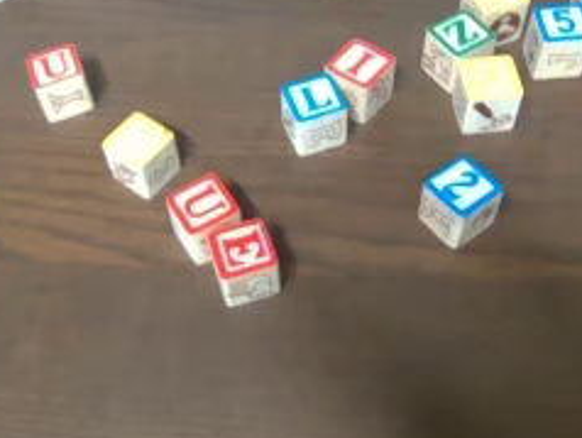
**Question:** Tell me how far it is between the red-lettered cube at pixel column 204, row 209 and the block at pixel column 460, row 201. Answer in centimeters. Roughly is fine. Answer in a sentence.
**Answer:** The vector from the red-lettered cube at pixel column 204, row 209 to the block at pixel column 460, row 201 has a length of 13 cm.

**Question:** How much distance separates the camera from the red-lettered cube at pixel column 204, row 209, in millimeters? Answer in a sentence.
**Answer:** From where the picture was taken, the red-lettered cube at pixel column 204, row 209 is about 414 mm away.

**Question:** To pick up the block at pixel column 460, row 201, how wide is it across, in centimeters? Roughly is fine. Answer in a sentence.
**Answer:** The physical width of the block at pixel column 460, row 201 comes out to 4 cm.

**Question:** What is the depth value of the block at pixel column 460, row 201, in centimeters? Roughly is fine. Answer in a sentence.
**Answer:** From the viewpoint of this photo, the block at pixel column 460, row 201 is 40 cm away.

